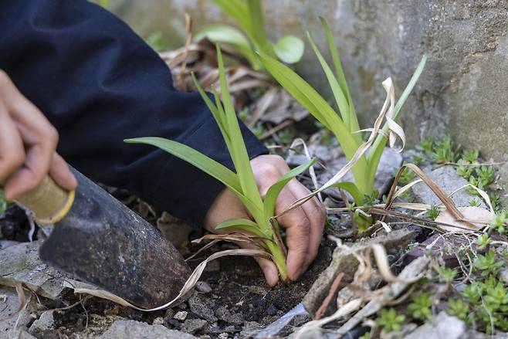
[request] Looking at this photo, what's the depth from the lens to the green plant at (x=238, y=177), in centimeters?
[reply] The depth is 86.1cm.
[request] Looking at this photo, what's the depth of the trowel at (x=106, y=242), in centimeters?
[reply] The depth is 79.9cm.
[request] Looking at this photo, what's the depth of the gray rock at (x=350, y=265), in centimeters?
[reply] The depth is 75.7cm.
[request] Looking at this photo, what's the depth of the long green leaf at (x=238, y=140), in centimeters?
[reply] The depth is 84.1cm.
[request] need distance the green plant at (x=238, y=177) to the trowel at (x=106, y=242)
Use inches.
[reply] Close to 5.4in.
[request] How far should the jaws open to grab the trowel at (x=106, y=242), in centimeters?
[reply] Close to 7.1cm.
